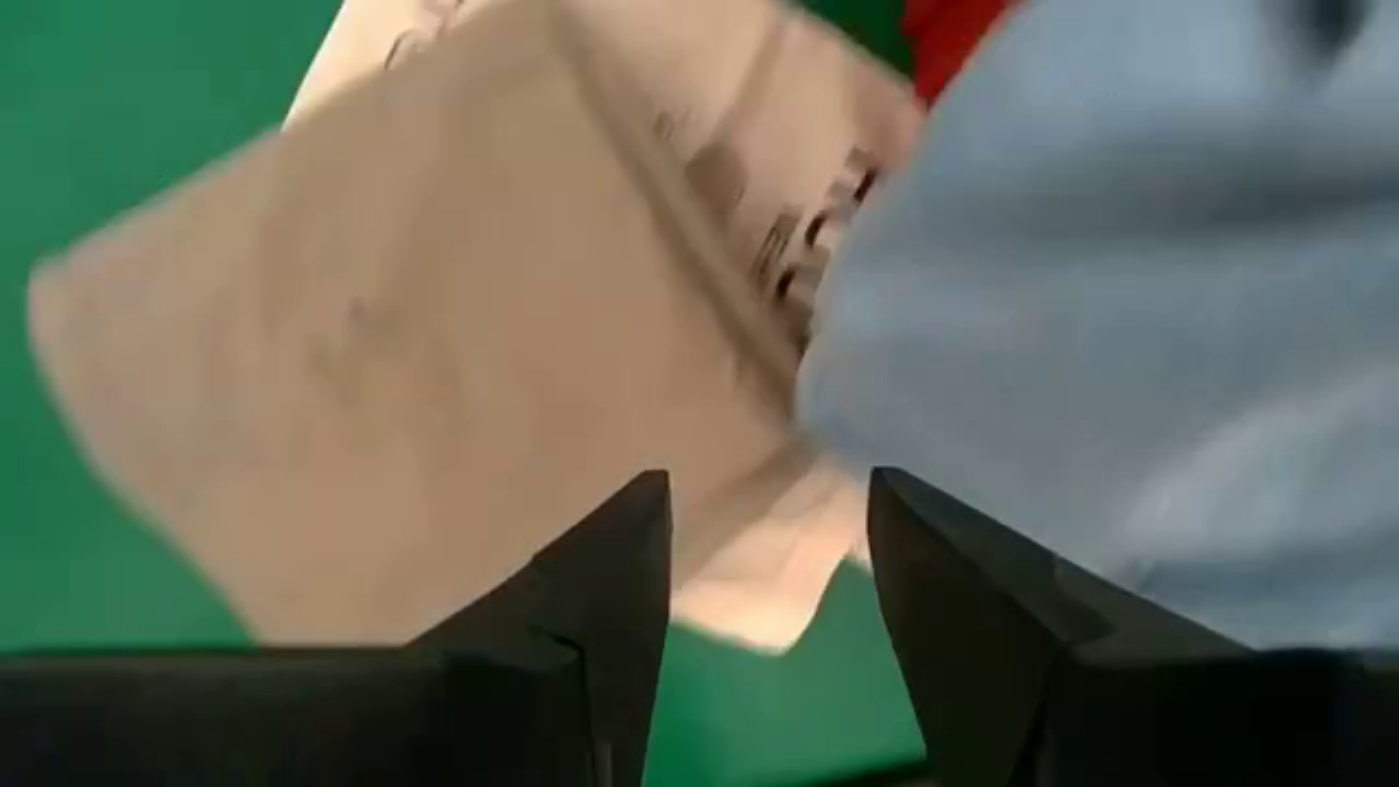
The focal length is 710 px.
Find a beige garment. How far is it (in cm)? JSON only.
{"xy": [425, 324], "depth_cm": 30.5}
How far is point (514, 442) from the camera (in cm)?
31.2
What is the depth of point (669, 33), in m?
0.35
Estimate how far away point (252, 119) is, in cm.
32.3
